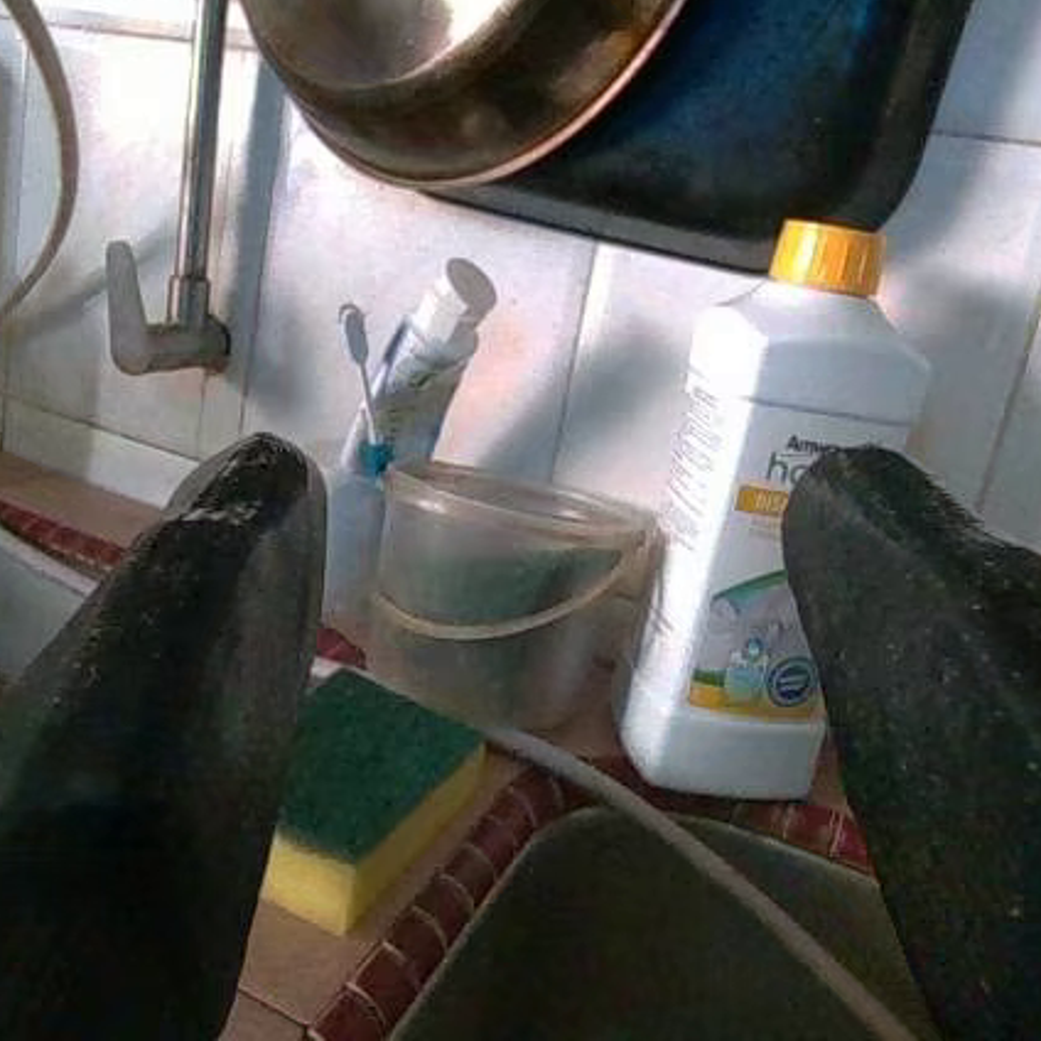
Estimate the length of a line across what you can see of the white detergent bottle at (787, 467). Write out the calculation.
Actual span ≈ 21.8 cm
Edges: (716, 793), (839, 229)
Span in the image = √((839 - 716)² + (793 - 229)²) = 577 px
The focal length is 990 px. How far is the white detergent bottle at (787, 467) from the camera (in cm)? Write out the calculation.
Distance = focal length × actual span / span in the image = 990 × 21.8 / 577 = 37.4 cm
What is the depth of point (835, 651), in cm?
9.1
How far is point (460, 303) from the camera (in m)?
0.408
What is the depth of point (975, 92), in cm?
38.9
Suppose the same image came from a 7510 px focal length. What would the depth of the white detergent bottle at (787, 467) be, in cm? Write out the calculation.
Distance = focal length × actual span / span in the image = 7510 × 21.8 / 577 = 283.7 cm
